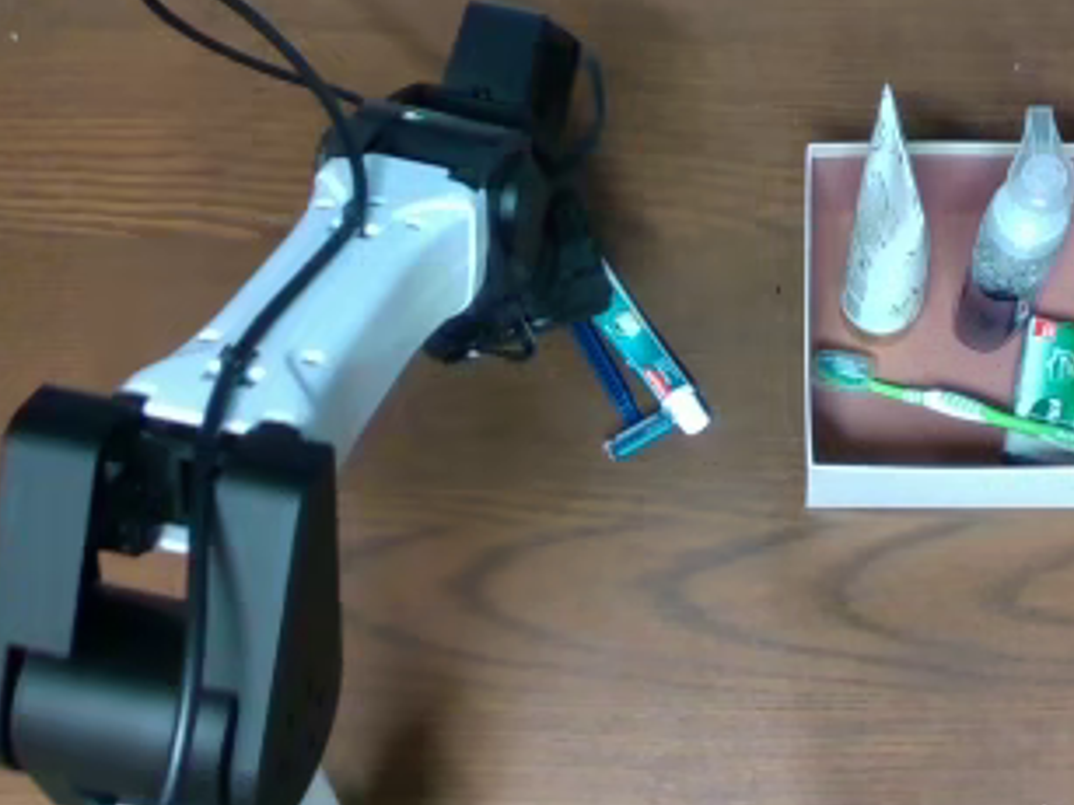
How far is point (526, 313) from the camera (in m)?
0.817
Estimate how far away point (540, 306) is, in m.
0.823
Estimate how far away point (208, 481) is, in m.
0.492
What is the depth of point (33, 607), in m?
0.471
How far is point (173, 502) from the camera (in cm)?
50.0
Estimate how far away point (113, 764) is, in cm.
47.5
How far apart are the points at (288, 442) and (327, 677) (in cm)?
9.0
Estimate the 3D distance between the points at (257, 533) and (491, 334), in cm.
36.5
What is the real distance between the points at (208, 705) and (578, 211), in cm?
40.5
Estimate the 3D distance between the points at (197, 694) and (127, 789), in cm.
3.9
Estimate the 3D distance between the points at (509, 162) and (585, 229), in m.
0.176
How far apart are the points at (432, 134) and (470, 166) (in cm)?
3.0
